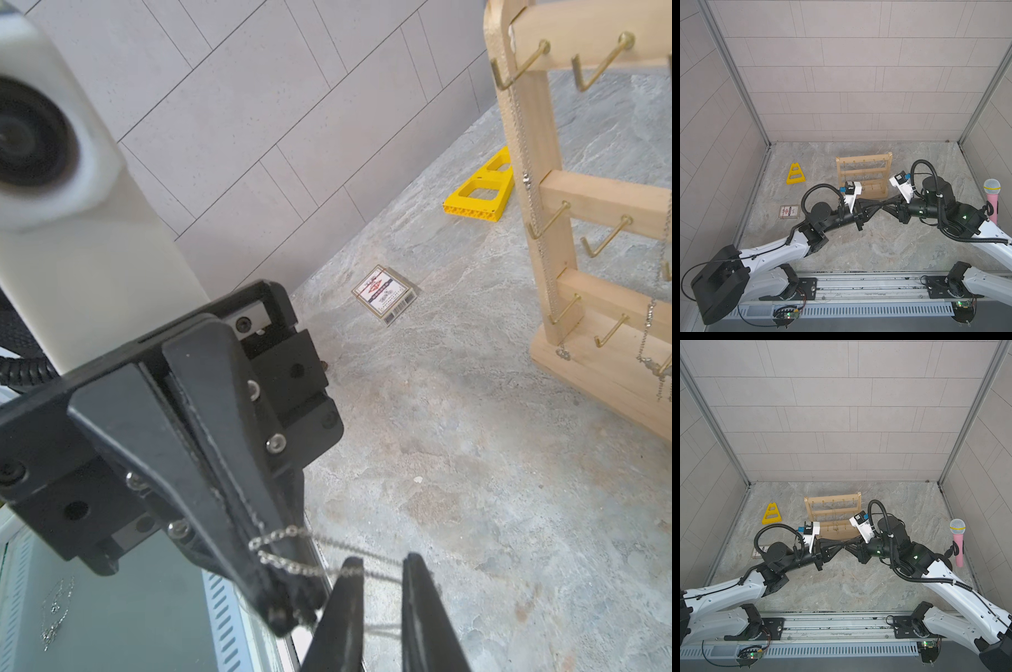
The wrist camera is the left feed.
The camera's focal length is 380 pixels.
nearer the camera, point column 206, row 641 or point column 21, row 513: Point column 21, row 513
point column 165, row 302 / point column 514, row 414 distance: 0.334 m
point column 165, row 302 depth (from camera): 0.143 m
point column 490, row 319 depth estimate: 0.434 m
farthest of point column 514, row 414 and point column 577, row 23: Point column 514, row 414
